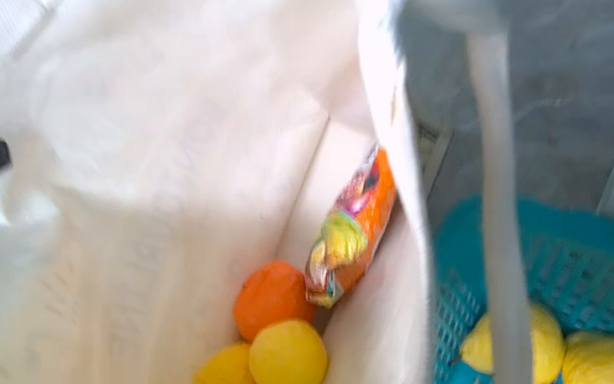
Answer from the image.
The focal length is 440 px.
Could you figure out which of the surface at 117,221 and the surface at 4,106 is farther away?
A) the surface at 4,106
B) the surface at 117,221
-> B
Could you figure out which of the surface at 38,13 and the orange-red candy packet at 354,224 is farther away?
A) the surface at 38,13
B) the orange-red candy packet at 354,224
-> B
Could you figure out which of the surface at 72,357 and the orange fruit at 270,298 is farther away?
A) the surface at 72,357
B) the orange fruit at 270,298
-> B
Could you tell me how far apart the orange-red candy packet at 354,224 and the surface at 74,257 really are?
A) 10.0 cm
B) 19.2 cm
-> B
